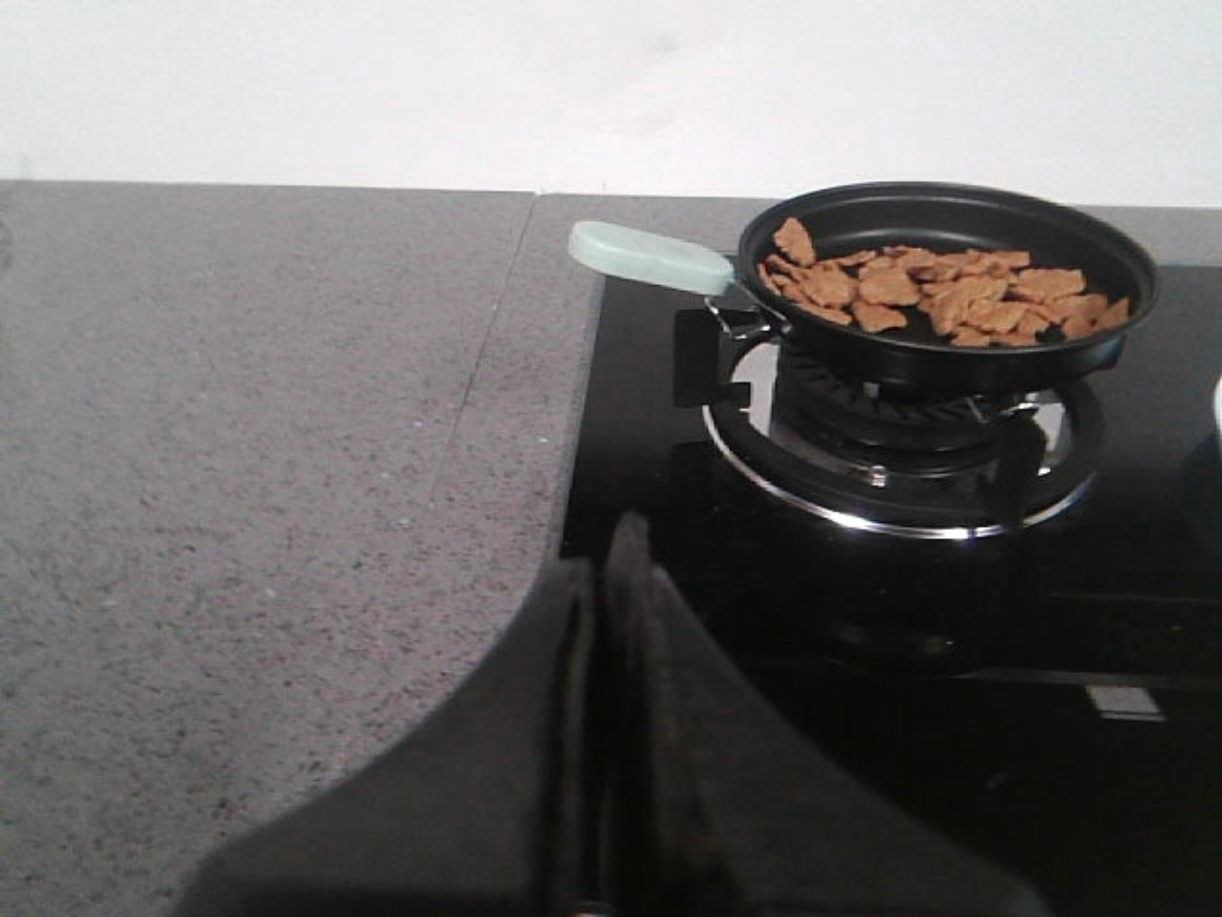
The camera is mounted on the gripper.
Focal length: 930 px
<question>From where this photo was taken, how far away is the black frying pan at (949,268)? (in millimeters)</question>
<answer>400 millimeters</answer>
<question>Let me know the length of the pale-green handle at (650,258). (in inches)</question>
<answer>2.5 inches</answer>
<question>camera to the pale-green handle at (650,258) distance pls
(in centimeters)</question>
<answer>33.6 centimeters</answer>
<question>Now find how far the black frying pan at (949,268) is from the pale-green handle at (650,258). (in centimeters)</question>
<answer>14.5 centimeters</answer>
